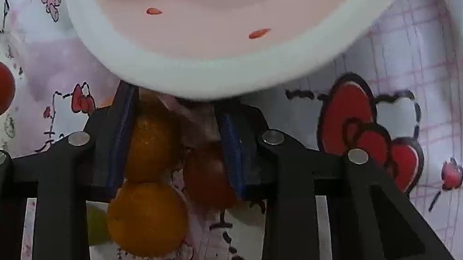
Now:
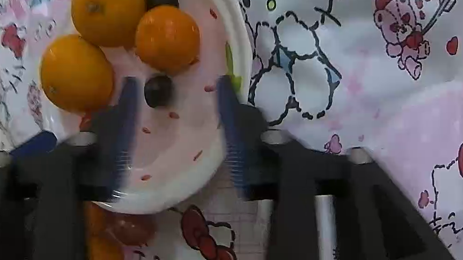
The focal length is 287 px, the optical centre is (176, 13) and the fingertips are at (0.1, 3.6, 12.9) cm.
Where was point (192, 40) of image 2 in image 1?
out of view
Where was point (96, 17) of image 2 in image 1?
out of view
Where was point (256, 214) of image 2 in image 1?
[452, 62]
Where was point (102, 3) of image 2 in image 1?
out of view
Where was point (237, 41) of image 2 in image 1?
out of view
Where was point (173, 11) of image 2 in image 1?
out of view
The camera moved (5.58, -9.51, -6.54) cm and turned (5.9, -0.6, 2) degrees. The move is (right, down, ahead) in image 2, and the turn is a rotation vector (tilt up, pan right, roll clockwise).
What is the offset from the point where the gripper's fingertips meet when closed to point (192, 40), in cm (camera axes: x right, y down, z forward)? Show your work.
Same point in image 1: out of view, so can't triangulate
Estimated depth ≈ 17.9 cm
Right of the camera = (x − centre x) × depth ÷ focal length = (192 − 176) × 17.9 ÷ 287 = 1.0 cm
Down from the camera = (y − centre y) × depth ÷ focal length = (40 − 13) × 17.9 ÷ 287 = 1.7 cm
Offset = (right, down, depth) − fingertips = (1.0, 1.7, 17.9) − (0.1, 3.6, 12.9) = (0.9, -1.9, 5.0) cm
Would closing now pinch that exact spot? no
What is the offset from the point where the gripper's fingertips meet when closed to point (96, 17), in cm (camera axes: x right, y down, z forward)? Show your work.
Same point in image 1: out of view, so can't triangulate
Estimated depth ≈ 19.7 cm
Right of the camera = (x − centre x) × depth ÷ focal length = (96 − 176) × 19.7 ÷ 287 = -5.5 cm
Down from the camera = (y − centre y) × depth ÷ focal length = (17 − 13) × 19.7 ÷ 287 = 0.3 cm
Offset = (right, down, depth) − fingertips = (-5.5, 0.3, 19.7) − (0.1, 3.6, 12.9) = (-5.6, -3.3, 6.8) cm
Would closing now pinch that exact spot? no
